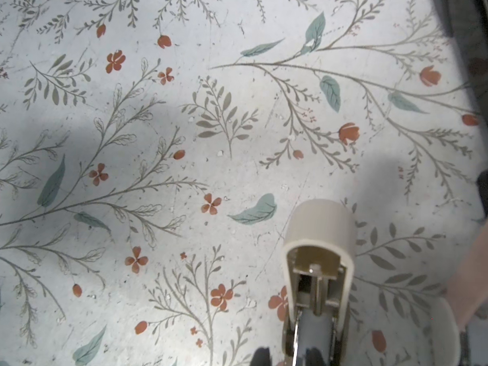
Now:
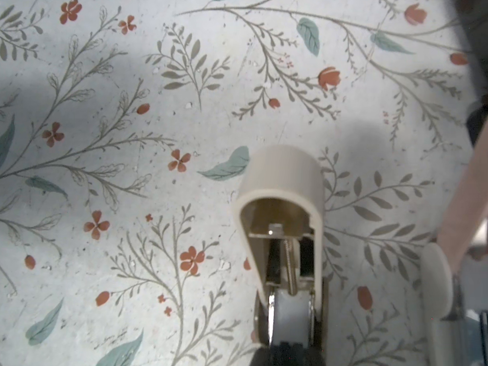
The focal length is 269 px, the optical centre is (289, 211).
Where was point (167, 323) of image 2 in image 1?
[198, 354]
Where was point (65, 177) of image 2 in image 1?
[108, 214]
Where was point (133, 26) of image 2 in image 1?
[171, 78]
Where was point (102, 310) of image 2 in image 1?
[140, 338]
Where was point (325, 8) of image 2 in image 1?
[346, 67]
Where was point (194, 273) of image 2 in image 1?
[223, 308]
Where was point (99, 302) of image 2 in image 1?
[138, 331]
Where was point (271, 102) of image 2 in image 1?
[295, 153]
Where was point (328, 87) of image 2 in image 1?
[348, 142]
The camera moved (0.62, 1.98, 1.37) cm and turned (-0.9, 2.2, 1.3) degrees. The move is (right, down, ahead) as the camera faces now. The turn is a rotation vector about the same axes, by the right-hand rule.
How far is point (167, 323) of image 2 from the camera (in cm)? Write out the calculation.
In image 1: (198, 354)
Lens distortion: small, but non-square pixels can throw off triangulation
Depth by eye ≈ 12.9 cm
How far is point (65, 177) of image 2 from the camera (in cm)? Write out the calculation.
In image 1: (108, 214)
Lens distortion: small
Corrected for the turn = (108, 214) rotated by (0.9, -2.2, -1.3) degrees = (93, 214)
Disparity in y = 214 - 177 = 37 px
Pixels from centre = 214 - 211 = 3 px
Depth = (focal length * move down - pixels from centre * move ahead) / disparity = (269 * 1.98 - 3 * 1.37) / 37 = (532.62 - 4.11) / 37 = 528.51 / 37 = 14.3 cm
